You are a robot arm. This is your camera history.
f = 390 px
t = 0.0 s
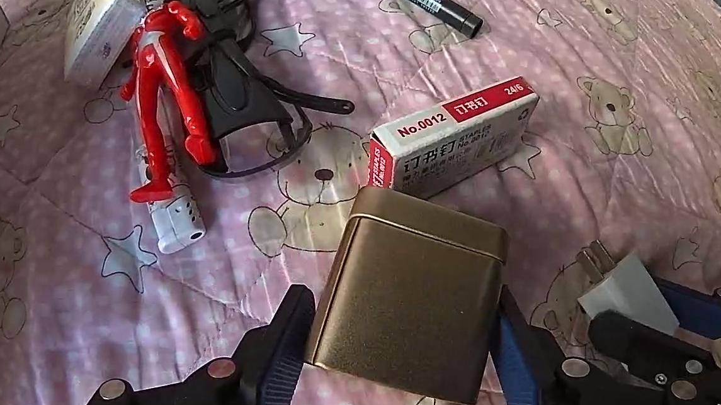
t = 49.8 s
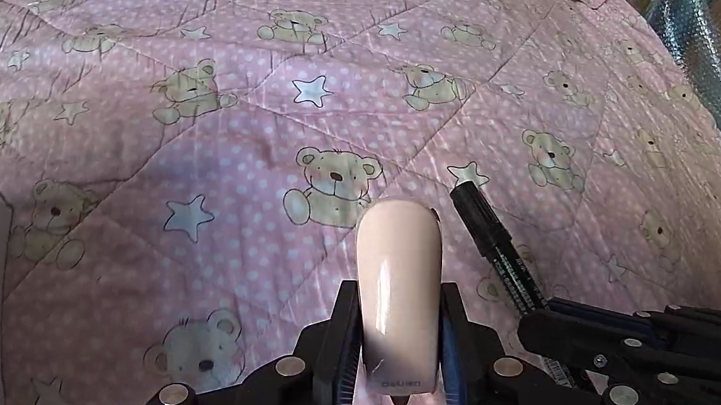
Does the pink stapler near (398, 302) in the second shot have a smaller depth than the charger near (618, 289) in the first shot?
yes
